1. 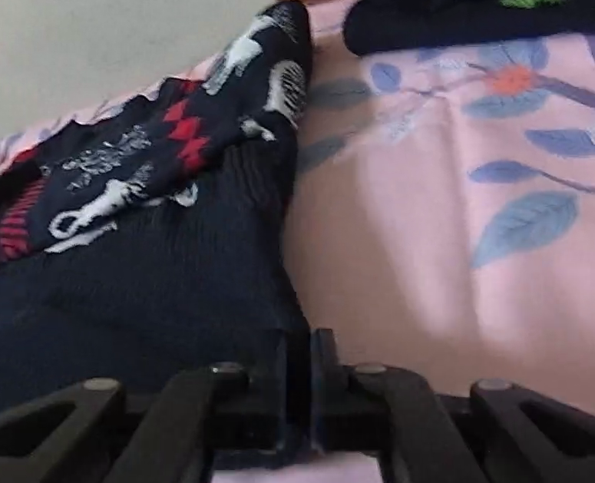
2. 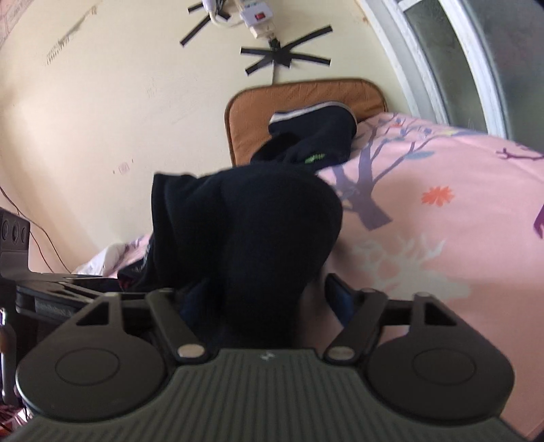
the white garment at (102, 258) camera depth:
0.534 meters
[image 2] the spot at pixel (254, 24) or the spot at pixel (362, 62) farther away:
the spot at pixel (362, 62)
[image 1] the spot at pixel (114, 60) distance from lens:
0.505 meters
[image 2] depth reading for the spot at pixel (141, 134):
0.534 meters
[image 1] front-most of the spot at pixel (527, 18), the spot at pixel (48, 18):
the spot at pixel (527, 18)
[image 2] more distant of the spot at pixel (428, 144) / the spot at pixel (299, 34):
the spot at pixel (299, 34)
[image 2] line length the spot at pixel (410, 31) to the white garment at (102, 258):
0.897 meters
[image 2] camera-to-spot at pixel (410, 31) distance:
0.349 meters
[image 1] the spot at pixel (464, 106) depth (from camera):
0.236 meters
